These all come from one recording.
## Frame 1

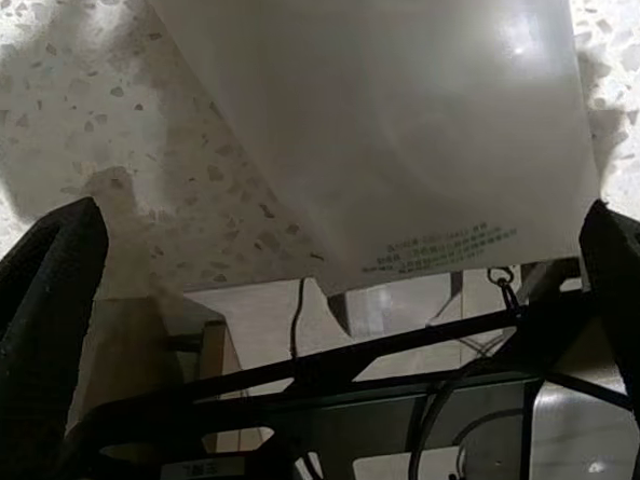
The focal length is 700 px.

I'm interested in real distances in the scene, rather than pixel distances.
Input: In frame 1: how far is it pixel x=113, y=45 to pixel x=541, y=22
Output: Looks like 7.6 cm.
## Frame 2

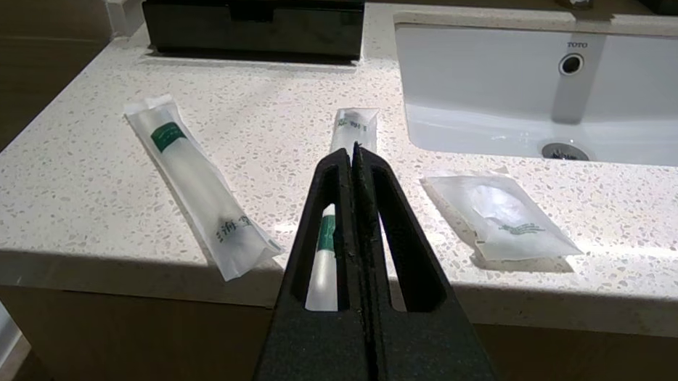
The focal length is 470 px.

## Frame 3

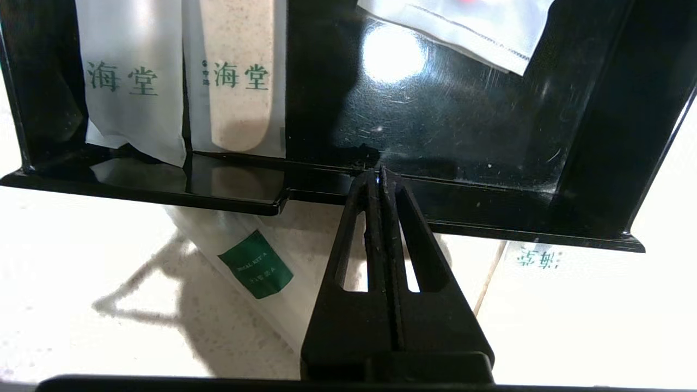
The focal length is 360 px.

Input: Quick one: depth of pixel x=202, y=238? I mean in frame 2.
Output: The camera is 28.7 cm from pixel x=202, y=238.
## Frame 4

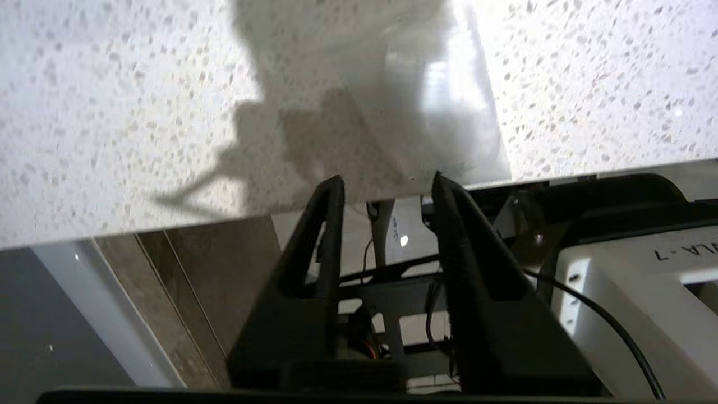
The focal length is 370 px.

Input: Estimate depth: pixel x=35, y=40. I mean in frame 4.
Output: 16.6 cm from the camera.
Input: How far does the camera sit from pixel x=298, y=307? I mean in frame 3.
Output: Estimated at 17.7 cm.
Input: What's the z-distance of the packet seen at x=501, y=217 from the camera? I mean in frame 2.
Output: Close to 28.1 cm.
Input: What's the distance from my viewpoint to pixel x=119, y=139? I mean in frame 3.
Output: Roughly 13.8 cm from the viewpoint.
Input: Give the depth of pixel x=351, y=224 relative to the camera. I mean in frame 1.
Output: That's 13.3 cm.
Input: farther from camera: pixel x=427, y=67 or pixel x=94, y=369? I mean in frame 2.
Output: Pixel x=427, y=67 lies farther out.
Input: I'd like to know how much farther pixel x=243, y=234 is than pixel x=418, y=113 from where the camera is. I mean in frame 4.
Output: About 78.4 cm.
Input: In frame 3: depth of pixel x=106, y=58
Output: Close to 12.8 cm.
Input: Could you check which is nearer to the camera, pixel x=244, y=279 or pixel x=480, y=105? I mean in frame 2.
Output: The closer one is pixel x=244, y=279.
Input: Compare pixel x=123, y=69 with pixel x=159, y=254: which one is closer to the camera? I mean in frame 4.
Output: Looks like pixel x=123, y=69.
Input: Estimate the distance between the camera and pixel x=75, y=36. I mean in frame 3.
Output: It's 12.6 cm away.
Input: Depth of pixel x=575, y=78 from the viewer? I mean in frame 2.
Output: Close to 62.0 cm.
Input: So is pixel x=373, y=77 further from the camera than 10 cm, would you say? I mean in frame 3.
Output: yes
